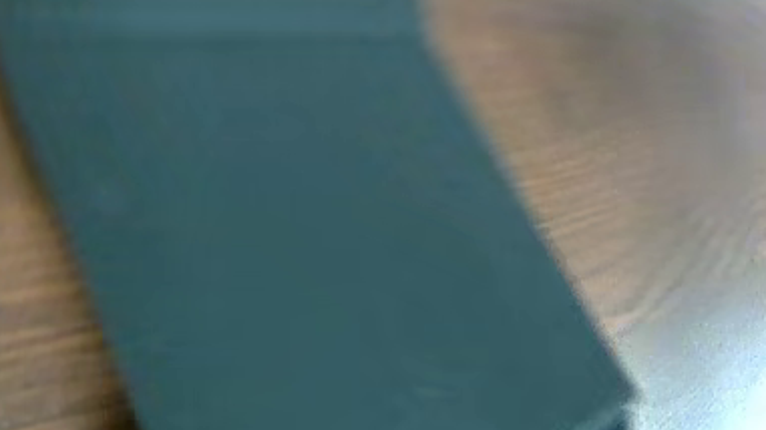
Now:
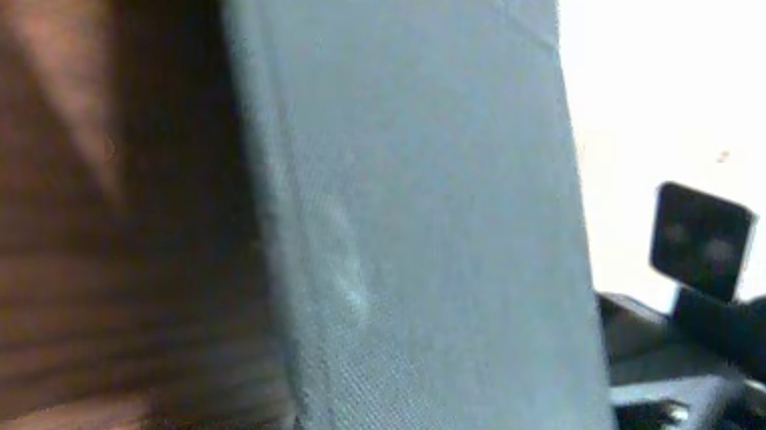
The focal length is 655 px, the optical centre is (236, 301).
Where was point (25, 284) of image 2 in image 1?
[1, 225]
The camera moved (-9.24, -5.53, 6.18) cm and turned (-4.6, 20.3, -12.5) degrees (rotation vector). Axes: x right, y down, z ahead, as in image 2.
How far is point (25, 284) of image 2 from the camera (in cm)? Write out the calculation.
In image 1: (1, 225)
Lens distortion: small
Corrected for the turn = (1, 225) rotated by (4.6, -20.3, 12.5) degrees = (-283, 57)
Disparity in x = -283 - 25 = -308 px
Pixels from centre = -283 - 236 = -519 px
Depth = (focal length · move right - pixels from centre · move ahead) / disparity = (655 · (-9.24) - (-519) · 6.18) / (-308) = (-6052.2 - (-3207.42)) / (-308) = -2844.78 / (-308) = 9.2 cm
